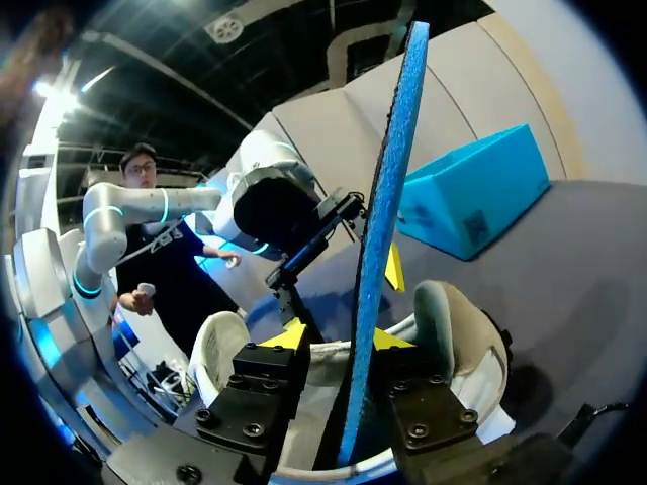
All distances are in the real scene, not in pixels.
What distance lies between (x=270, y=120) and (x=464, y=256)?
1.731m

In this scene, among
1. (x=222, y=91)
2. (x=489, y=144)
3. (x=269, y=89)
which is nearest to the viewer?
(x=489, y=144)

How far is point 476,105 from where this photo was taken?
4.055 ft

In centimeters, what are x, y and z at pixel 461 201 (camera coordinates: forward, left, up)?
(26.7, -18.0, 6.8)

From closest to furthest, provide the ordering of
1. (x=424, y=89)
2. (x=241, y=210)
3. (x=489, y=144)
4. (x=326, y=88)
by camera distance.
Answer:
1. (x=241, y=210)
2. (x=489, y=144)
3. (x=424, y=89)
4. (x=326, y=88)

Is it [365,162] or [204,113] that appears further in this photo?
[204,113]

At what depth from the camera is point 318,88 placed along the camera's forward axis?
429.1 centimetres

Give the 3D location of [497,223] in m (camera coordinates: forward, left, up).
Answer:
(0.275, -0.262, 0.041)

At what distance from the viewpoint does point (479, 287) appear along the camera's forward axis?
0.729 ft

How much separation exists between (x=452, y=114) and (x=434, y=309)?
200.3 cm

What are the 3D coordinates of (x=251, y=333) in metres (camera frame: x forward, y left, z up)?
(0.533, 0.244, -0.241)

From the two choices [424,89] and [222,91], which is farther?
[222,91]

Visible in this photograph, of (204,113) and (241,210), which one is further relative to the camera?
(204,113)

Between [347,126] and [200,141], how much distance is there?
16.234 feet

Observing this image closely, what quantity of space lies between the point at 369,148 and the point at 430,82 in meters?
0.888

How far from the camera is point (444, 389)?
0.058m

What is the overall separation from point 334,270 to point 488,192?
50.7 cm

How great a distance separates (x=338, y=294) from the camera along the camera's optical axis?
1.566 ft

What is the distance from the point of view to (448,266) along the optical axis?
0.311m

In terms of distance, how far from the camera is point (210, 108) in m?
3.463

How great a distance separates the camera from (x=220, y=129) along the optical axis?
434.3 cm

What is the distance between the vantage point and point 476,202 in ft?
0.878

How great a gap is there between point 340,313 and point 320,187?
130.0cm
